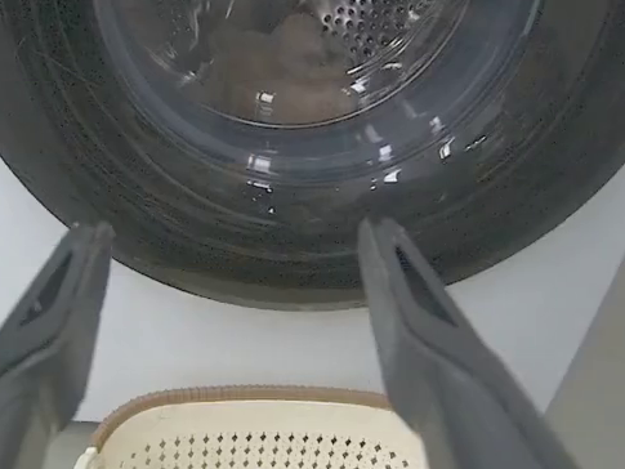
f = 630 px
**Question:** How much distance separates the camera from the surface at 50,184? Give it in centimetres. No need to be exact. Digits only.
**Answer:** 45

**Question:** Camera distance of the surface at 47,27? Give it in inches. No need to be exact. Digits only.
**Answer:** 16

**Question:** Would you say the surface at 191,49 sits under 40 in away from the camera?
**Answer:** yes

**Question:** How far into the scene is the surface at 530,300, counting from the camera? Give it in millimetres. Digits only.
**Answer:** 595

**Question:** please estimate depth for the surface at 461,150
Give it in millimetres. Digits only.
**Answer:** 475

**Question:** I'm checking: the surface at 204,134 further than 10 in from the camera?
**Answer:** yes

